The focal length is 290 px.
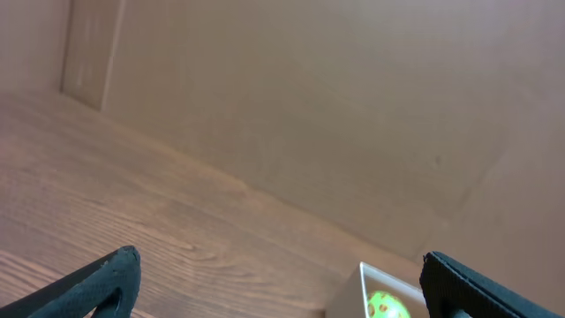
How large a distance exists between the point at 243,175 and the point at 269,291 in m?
0.293

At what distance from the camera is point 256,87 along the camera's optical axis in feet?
1.904

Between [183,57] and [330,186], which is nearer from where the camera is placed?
[183,57]

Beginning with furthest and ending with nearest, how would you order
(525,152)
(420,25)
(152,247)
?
1. (525,152)
2. (420,25)
3. (152,247)

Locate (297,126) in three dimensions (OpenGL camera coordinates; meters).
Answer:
(0.028, 0.070, -0.600)

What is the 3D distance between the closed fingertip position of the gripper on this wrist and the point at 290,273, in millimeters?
414

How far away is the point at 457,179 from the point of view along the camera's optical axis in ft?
1.975

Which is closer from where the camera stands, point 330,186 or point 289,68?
point 289,68

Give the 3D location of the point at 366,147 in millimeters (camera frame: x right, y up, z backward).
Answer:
(174, 26, -599)

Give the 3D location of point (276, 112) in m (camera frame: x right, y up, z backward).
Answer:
(-0.014, 0.098, -0.595)

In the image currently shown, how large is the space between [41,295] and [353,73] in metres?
0.557

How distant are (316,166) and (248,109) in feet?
0.622

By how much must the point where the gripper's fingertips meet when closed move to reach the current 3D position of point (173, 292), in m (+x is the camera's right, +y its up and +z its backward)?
(-0.136, -0.132, -0.261)

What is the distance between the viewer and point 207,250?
44.0 cm

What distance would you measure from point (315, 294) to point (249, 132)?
341 millimetres

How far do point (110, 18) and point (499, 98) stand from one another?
30.45 inches

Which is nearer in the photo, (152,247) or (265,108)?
(152,247)

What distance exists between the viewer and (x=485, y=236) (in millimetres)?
642

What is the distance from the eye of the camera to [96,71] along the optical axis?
61.7 cm

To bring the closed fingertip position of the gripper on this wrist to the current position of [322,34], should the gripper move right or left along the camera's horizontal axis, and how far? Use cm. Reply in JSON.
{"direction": "right", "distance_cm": 7.4}

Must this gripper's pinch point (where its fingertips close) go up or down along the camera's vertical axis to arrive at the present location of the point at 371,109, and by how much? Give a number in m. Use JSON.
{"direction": "up", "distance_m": 0.135}

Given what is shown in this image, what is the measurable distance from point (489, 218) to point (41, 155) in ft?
2.863

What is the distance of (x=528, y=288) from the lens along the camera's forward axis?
0.678m

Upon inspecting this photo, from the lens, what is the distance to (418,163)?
59.9cm

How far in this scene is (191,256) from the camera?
417mm

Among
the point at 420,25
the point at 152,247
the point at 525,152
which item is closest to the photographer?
the point at 152,247

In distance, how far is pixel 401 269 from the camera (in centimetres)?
63.8
